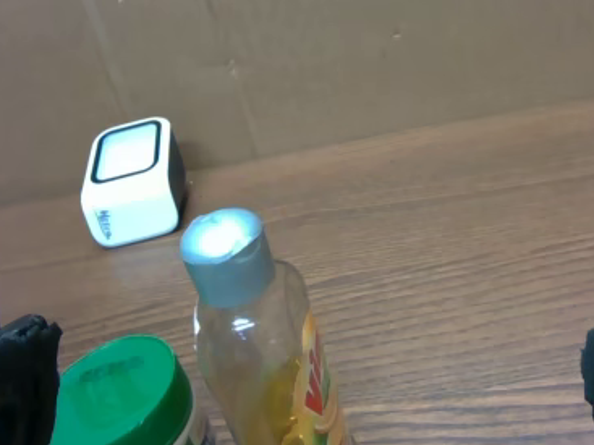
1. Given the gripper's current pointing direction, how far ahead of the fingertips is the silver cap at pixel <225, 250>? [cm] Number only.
8.0
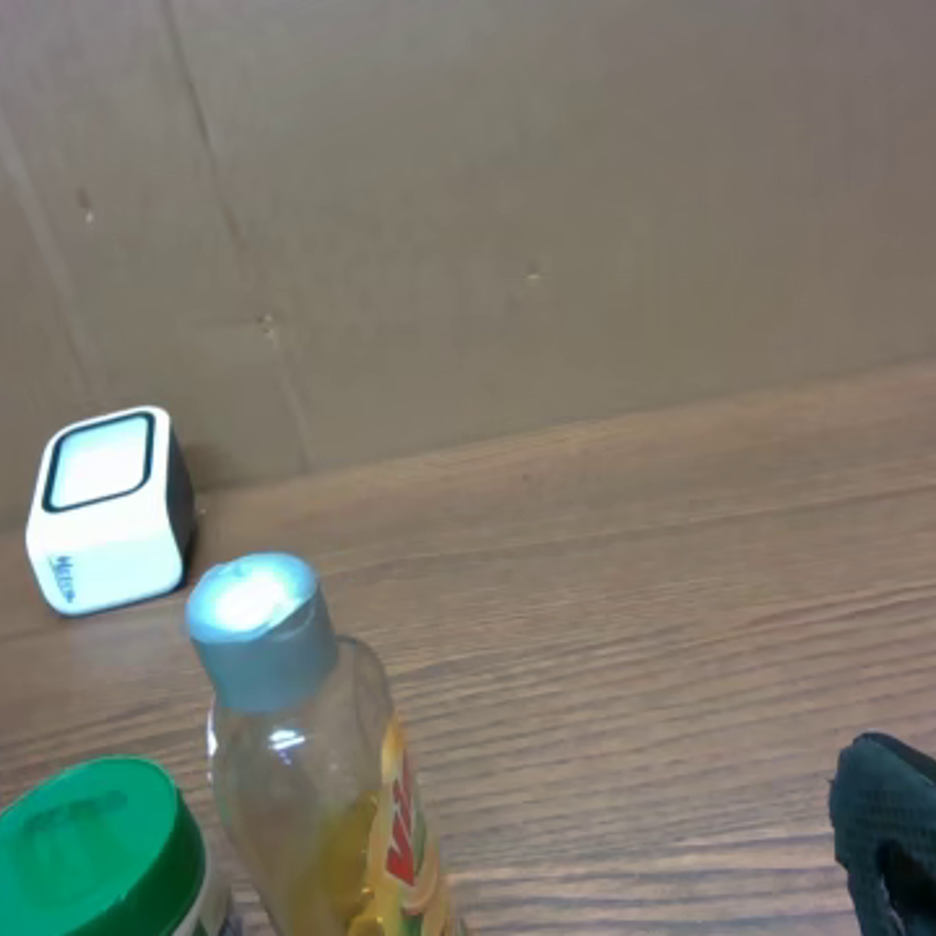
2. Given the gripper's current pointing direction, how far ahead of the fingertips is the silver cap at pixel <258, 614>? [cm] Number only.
8.1
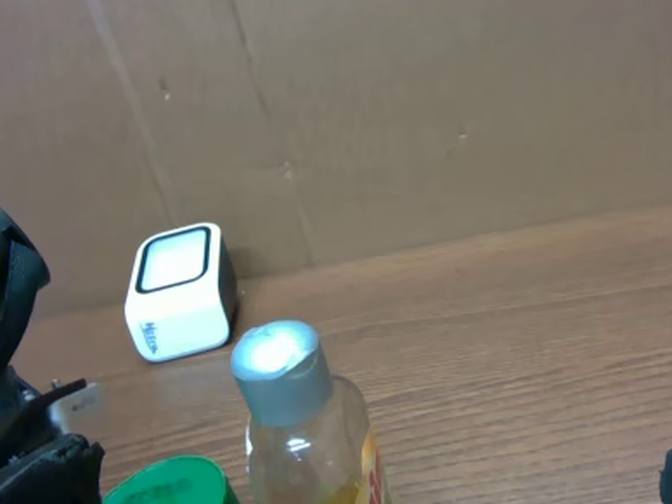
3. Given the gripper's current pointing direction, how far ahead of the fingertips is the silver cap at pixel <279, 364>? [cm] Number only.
8.0
